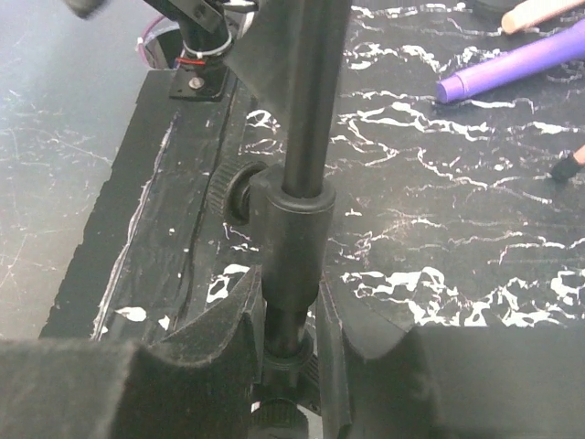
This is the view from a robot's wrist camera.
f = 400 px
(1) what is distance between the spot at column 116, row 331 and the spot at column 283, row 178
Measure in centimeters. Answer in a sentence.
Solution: The segment joining the spot at column 116, row 331 and the spot at column 283, row 178 has a length of 31.5 centimeters.
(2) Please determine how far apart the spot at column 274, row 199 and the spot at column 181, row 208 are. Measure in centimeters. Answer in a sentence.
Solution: Between the spot at column 274, row 199 and the spot at column 181, row 208, the distance is 33.6 centimeters.
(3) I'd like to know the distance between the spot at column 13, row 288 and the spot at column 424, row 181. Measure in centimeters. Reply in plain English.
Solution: Straight-line distance, the spot at column 13, row 288 to the spot at column 424, row 181: 42.9 centimeters.
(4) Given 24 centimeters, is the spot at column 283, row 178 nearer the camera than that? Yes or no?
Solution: Yes
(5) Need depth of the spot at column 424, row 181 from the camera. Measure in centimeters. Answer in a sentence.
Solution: The camera sees the spot at column 424, row 181 at a depth of 41.4 centimeters.
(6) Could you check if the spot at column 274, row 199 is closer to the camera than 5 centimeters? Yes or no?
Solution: No
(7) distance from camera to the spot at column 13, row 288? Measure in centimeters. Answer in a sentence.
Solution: Along the camera's viewing axis, the spot at column 13, row 288 is 39.1 centimeters out.
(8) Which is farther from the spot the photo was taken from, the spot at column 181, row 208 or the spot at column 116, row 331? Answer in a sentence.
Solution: In terms of distance to the camera, between the spot at column 181, row 208 and the spot at column 116, row 331 the larger belongs to the spot at column 181, row 208.
